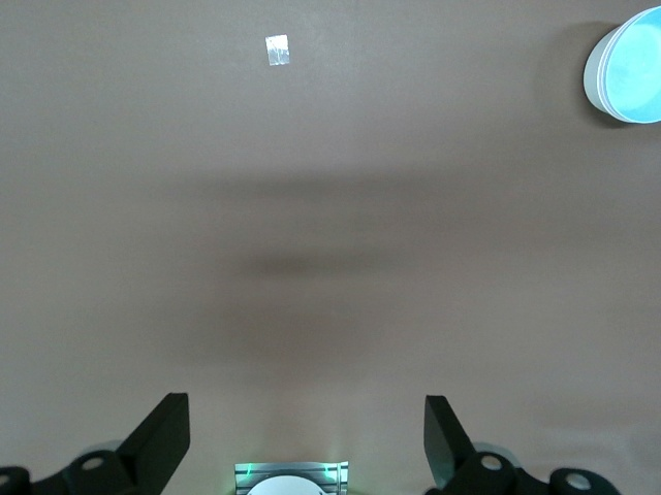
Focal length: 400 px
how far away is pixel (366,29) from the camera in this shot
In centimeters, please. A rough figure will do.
45cm
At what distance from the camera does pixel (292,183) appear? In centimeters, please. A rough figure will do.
51cm
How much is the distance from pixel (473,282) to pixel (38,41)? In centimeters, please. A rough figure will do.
61cm
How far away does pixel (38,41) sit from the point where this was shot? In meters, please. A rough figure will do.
0.44m
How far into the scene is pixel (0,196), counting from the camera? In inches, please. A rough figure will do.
20in
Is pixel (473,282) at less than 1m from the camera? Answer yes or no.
Yes
